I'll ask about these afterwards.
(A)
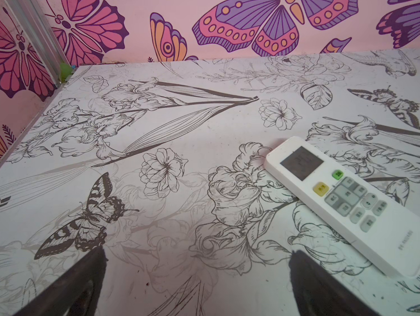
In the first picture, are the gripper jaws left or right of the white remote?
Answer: left
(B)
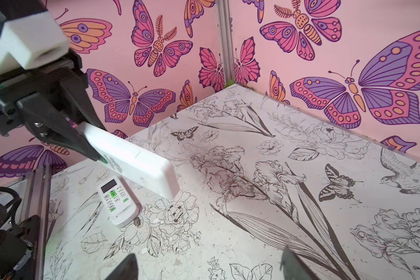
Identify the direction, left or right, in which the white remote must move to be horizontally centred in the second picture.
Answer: right
